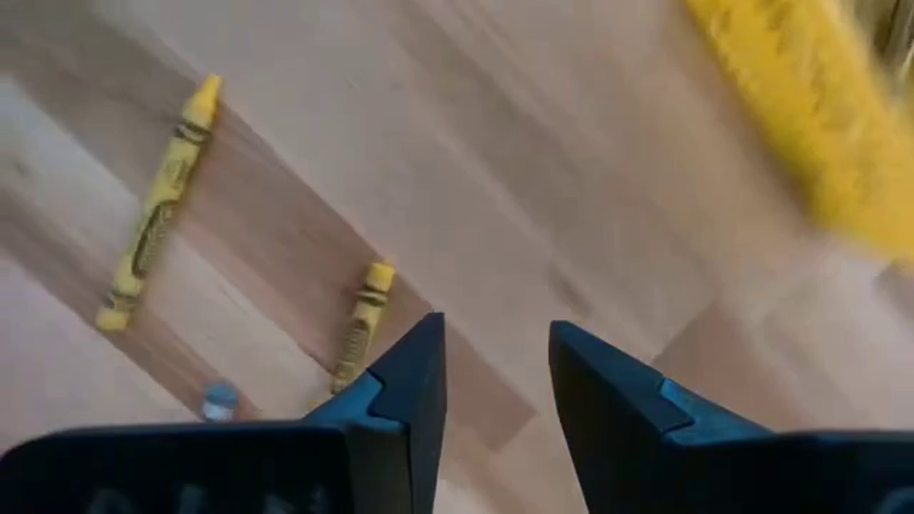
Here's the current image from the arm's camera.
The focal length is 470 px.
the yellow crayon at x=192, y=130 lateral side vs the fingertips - Left.
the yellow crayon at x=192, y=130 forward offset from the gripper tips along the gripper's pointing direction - 2.5 inches.
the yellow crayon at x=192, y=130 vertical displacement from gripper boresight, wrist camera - 1.6 inches up.
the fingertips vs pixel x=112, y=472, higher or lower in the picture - Higher.
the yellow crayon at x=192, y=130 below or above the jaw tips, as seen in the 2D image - Above.
